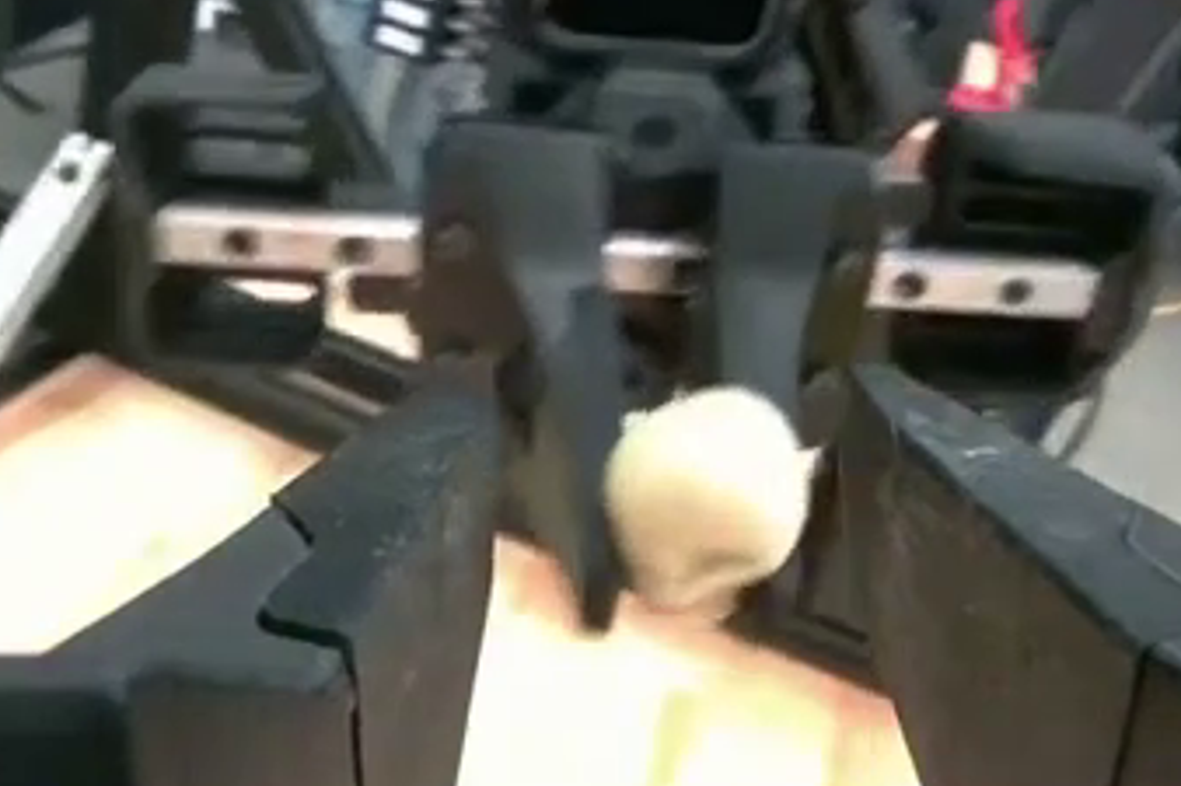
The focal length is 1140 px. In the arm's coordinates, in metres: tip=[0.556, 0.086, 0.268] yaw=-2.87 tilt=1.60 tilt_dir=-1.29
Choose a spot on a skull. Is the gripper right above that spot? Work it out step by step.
Skull: at (704, 487)
Where the gripper would land: below the picture
Error right in the picture ~ 0.008 m
Error up in the picture ~ 0.013 m
Picture right, in the arm's axes = (cos(yaw), sin(yaw)) = (cos(-2.87), sin(-2.87)) = (-0.963, -0.268)
Picture up, in the arm's axes = (-sin(yaw), cos(yaw)) = (0.268, -0.963)
Move = error right * picture right + error up * picture up = 0.008 * (-0.963, -0.268) + 0.013 * (0.268, -0.963) = (-0.004, -0.015) m
New position = tip + move = (0.556, 0.086) + (-0.004, -0.015) = (0.552, 0.071) m
Length of the move = sqrt((-0.004)**2 + (-0.015)**2) = 0.016 m
Lined up (within 0.02 m)? 0.016 < 0.02, so yes
